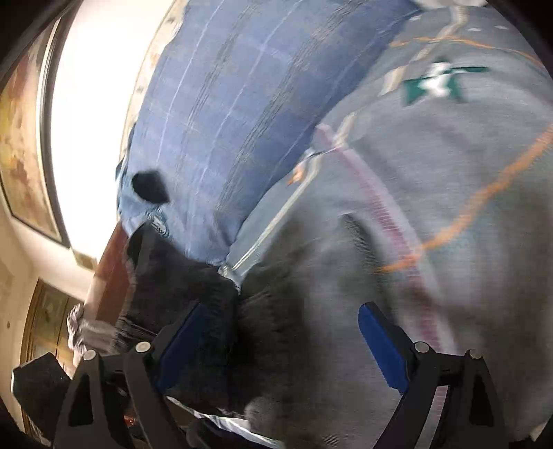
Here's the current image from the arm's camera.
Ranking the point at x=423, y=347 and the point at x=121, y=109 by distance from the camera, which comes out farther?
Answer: the point at x=121, y=109
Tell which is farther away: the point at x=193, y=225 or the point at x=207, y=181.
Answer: the point at x=193, y=225
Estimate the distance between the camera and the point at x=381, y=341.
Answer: 8.1 centimetres
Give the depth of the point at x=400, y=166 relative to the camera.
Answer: 17.0 centimetres
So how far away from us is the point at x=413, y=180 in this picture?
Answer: 15.5 centimetres
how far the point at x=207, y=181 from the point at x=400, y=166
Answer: 44.7 centimetres
